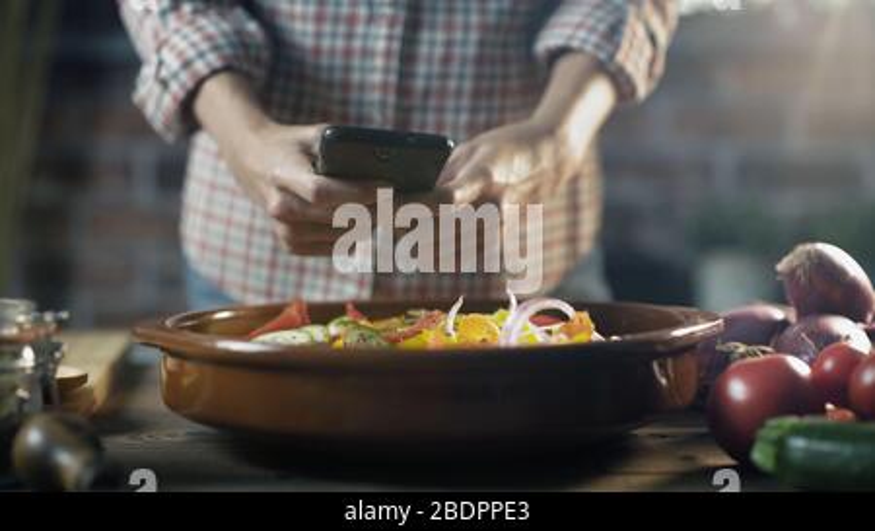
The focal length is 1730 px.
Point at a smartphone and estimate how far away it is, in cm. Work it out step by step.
Position in the image: (384, 156)
Endpoints: (319, 150), (446, 162)
Apparent span = √((446 - 319)² + (162 - 150)²) = 128 px
Actual span ≈ 7.9 cm
Depth = focal length · actual span / apparent span = 1730 · 7.9 / 128 = 106.8 cm
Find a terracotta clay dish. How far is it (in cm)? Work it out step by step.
Position in the image: (432, 378)
Endpoints: (164, 378), (695, 378)
Apparent span = 695 - 164 = 531 px
Actual span ≈ 29.5 cm
Depth = focal length · actual span / apparent span = 1730 · 29.5 / 531 = 96.1 cm
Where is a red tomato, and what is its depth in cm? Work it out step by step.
Position in the image: (757, 399)
Endpoints: (712, 430), (805, 364)
Apparent span = √((805 - 712)² + (430 - 364)²) = 114 px
Actual span ≈ 6.6 cm
Depth = focal length · actual span / apparent span = 1730 · 6.6 / 114 = 100.2 cm
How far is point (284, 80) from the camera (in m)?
1.583
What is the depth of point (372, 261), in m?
1.565
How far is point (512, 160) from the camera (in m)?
1.322
